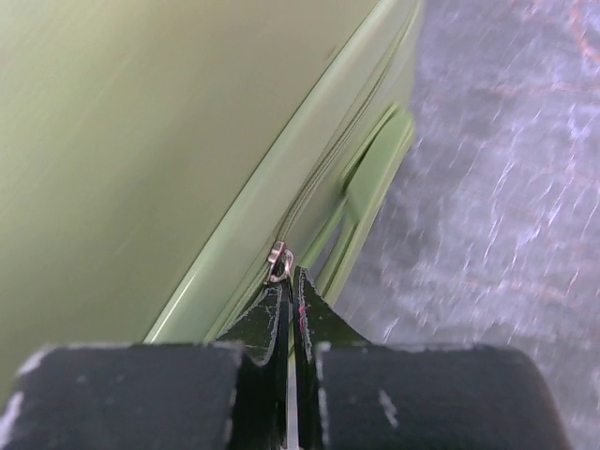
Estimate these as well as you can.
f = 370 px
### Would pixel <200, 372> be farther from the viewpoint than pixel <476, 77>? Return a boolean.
false

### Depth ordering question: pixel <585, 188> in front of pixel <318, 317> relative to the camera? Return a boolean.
false

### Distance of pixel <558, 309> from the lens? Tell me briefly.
That's 19.7 cm.

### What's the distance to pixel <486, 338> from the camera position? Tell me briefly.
20.3 cm.

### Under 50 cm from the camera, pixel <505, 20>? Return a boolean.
true

